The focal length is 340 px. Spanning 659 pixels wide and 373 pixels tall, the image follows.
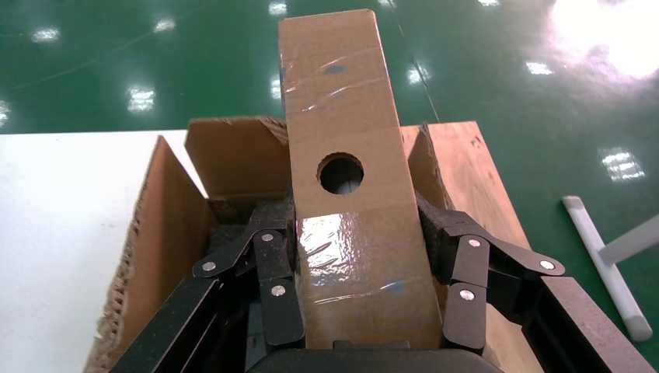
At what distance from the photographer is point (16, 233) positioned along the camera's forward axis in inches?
20.91

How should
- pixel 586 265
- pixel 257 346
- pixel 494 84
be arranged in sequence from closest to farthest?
pixel 257 346, pixel 586 265, pixel 494 84

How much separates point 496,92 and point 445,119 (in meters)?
0.340

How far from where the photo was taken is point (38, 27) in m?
1.496

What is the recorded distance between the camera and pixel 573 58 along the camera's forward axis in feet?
5.791

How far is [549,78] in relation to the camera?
1.683 metres

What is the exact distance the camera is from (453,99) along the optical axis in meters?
1.569

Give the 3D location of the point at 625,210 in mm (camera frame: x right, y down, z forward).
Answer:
(1174, 84, 1339)

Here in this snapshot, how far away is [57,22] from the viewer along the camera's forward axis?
152.0 cm

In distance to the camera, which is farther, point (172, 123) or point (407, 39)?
point (407, 39)

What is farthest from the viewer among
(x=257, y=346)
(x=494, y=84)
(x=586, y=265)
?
(x=494, y=84)

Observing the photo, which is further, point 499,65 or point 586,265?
point 499,65

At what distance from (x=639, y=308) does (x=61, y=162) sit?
1627 mm

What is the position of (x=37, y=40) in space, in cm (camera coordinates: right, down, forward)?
(-127.3, -64.7, 145.6)

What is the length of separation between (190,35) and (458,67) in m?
1.280

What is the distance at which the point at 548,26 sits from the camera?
73.64 inches

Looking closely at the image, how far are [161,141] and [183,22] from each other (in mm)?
1474

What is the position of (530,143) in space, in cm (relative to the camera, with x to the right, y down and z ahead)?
(87.3, -20.5, 147.9)

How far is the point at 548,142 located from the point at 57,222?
171.2cm

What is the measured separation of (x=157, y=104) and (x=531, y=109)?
164.1cm

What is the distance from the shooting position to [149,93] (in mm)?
1342

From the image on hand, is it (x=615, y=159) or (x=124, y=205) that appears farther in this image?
(x=615, y=159)

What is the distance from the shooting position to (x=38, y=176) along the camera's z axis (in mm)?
582
